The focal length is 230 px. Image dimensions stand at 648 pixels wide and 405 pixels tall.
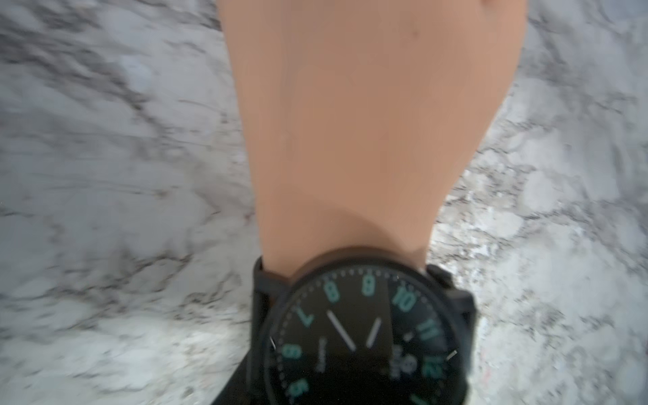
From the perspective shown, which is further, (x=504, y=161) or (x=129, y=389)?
(x=504, y=161)

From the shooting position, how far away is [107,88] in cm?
11.5

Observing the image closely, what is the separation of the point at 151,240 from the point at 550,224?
0.39 metres

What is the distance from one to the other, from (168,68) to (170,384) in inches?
6.48

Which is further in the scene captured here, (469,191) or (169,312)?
(469,191)

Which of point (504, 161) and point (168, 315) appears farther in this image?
point (504, 161)

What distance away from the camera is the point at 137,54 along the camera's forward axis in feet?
0.39

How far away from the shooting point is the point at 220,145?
134mm

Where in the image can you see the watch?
(357, 332)

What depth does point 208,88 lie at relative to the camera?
131 millimetres

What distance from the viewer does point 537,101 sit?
0.818 feet

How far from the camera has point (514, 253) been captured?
0.791ft

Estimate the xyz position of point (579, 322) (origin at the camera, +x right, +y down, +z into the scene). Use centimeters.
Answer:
(33.4, 14.3, 29.8)

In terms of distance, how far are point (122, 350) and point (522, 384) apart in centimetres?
37.2

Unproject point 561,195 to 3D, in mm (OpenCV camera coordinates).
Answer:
(283, -13, 273)

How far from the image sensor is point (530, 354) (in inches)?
10.15

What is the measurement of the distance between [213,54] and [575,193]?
415 millimetres

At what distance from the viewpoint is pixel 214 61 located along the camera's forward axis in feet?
0.43
